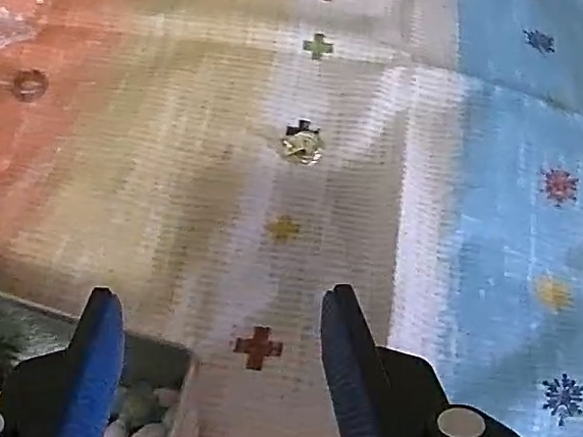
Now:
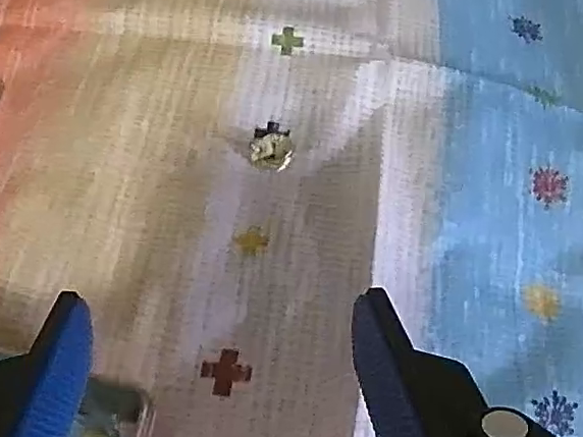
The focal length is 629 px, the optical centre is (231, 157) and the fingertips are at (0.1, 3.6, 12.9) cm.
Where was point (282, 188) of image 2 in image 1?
[311, 182]
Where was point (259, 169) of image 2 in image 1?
[290, 163]
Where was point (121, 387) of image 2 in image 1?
[163, 353]
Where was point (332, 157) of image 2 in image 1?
[358, 154]
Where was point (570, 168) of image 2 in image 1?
[579, 171]
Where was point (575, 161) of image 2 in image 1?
out of view
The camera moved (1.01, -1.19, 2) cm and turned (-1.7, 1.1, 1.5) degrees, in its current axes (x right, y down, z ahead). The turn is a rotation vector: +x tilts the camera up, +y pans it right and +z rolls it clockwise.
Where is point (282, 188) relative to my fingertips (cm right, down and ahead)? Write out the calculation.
In image 1: (311, 182)
Lens distortion: small
Corrected for the turn = (311, 182) rotated by (1.7, -1.1, -1.5) degrees = (299, 161)
Shift in y = 161 - 188 = -27 px
Pixels from centre = 161 - 157 = 4 px
Depth = (focal length * move down - pixels from centre * move ahead) / shift = (629 * (-1.19) - 4 * 2) / (-27) = (-748.51 - 8) / (-27) = -756.51 / (-27) = 28.0 cm
Right of the camera = (x - centre x) * depth / focal length = (282 - 231) * 28.0 / 629 = 2.3 cm
Down from the camera = (y - centre y) * depth / focal length = (188 - 157) * 28.0 / 629 = 1.4 cm
Offset = (right, down, depth) - fingertips = (2.3, 1.4, 28.0) - (0.1, 3.6, 12.9) = (2.2, -2.2, 15.1) cm
Between the fingers? no
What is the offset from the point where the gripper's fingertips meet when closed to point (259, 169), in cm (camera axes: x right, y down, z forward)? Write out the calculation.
In image 1: (290, 163)
Lens distortion: small
Corrected for the turn = (290, 163) rotated by (1.7, -1.1, -1.5) degrees = (278, 143)
Shift in y = 143 - 169 = -26 px
Pixels from centre = 143 - 157 = -14 px
Depth = (focal length * move down - pixels from centre * move ahead) / shift = (629 * (-1.19) - (-14) * 2) / (-26) = (-748.51 - (-28)) / (-26) = -720.51 / (-26) = 27.7 cm
Right of the camera = (x - centre x) * depth / focal length = (259 - 231) * 27.7 / 629 = 1.2 cm
Down from the camera = (y - centre y) * depth / focal length = (169 - 157) * 27.7 / 629 = 0.5 cm
Offset = (right, down, depth) - fingertips = (1.2, 0.5, 27.7) - (0.1, 3.6, 12.9) = (1.1, -3.1, 14.8) cm
Between the fingers? no
